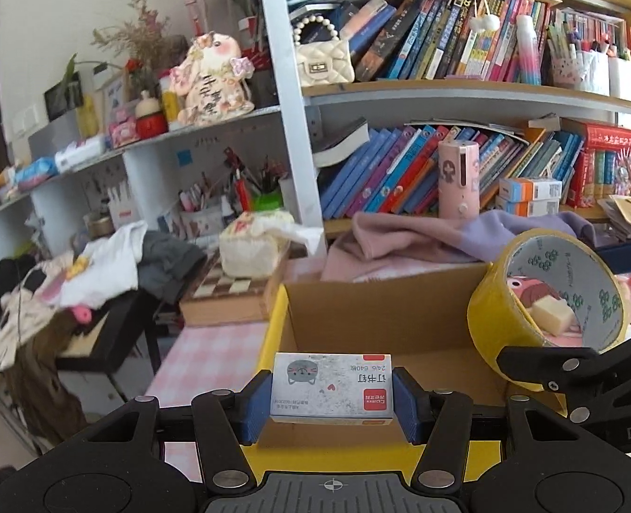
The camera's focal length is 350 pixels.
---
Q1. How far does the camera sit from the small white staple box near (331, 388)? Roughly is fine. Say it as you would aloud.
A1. Fourteen centimetres

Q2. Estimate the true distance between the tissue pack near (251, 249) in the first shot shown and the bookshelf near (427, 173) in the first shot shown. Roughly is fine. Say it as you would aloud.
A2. Forty centimetres

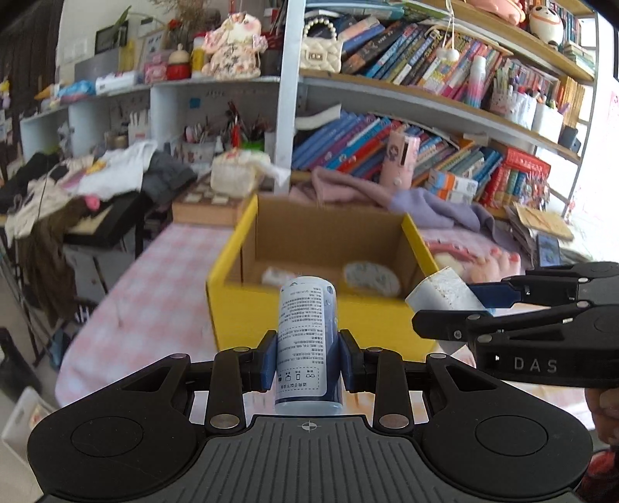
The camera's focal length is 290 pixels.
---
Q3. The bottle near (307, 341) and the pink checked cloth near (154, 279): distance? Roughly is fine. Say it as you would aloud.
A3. Thirty-eight centimetres

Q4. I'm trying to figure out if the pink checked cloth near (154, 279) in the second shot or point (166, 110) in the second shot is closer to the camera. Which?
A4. The pink checked cloth near (154, 279) in the second shot

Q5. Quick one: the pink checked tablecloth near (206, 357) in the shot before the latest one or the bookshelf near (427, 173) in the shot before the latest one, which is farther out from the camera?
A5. The bookshelf

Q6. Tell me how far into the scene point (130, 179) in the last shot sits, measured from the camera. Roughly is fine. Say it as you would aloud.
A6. Fifty-seven centimetres

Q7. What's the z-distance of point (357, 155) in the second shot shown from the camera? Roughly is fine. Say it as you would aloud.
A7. Seventy-four centimetres

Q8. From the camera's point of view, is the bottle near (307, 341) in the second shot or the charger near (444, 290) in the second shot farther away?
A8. The charger

